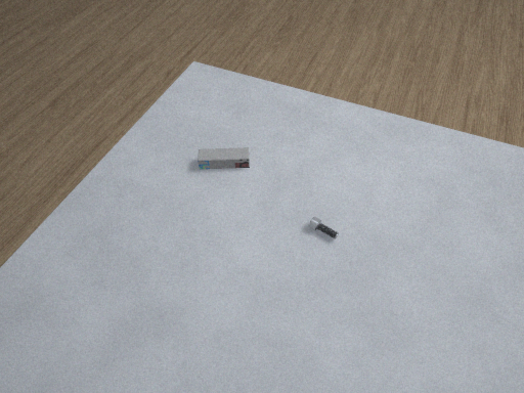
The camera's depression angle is 54 degrees.
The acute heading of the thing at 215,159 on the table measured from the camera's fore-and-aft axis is 88 degrees.
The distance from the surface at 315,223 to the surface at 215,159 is 5.2 inches.
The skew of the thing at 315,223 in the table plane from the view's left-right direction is 36 degrees.
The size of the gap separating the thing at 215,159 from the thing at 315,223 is 3.9 inches.
